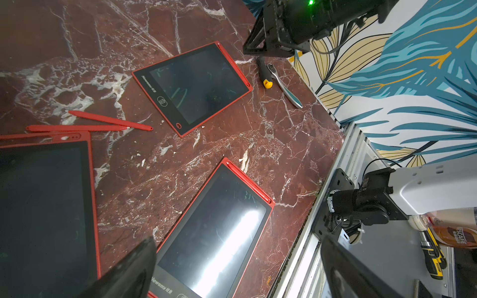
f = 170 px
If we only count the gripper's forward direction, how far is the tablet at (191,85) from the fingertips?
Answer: 30.7 centimeters
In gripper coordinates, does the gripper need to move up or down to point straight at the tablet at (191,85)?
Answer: up
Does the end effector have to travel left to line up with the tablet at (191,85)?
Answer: yes
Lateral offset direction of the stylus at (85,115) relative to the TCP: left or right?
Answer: left
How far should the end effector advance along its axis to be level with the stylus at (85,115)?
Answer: 18.8 centimeters
